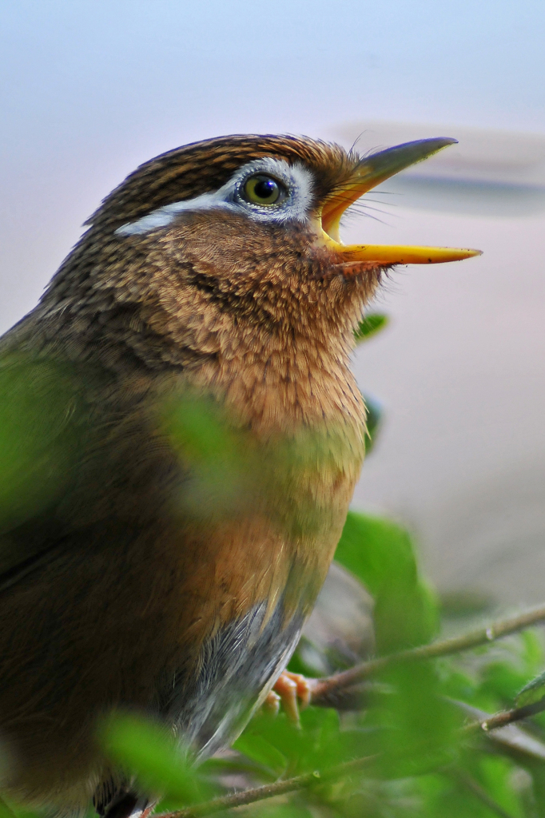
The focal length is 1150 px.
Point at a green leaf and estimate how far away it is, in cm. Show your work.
Pixel: (388, 581)
Edges: (354, 512), (418, 643)
Size in pixels = √((418 − 354)² + (643 − 512)²) = 146 px
Actual size ≈ 1.9 cm
Distance = focal length × actual size ÷ size in pixels = 1150 × 1.9 ÷ 146 = 15.0 cm
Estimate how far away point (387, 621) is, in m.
0.15
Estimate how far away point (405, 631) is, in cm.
14.9
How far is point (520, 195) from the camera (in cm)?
18.0
